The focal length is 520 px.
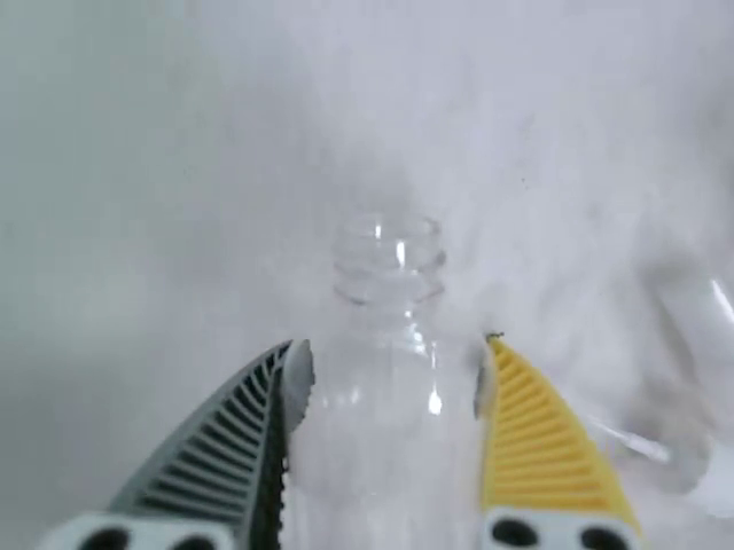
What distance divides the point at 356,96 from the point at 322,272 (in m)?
0.054

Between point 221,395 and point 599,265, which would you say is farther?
point 599,265

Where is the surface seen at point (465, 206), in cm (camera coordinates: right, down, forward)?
(3.0, -2.2, 15.8)

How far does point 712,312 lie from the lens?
0.156 metres

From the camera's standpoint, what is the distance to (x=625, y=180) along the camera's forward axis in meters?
0.157

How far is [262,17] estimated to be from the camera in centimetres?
15.8

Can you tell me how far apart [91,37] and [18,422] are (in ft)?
0.407

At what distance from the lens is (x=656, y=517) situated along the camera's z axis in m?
0.162

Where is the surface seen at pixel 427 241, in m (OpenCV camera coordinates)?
(0.018, -0.011, 0.155)

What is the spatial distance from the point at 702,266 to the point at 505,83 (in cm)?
8.1

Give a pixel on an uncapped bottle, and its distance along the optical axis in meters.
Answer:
[389,261], 0.149 meters

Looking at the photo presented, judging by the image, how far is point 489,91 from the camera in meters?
0.157

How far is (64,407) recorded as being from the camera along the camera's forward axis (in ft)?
0.543

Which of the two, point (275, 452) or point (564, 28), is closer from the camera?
point (275, 452)

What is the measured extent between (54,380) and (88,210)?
55 millimetres

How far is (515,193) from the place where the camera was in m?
0.158

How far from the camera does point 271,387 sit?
10.9 cm
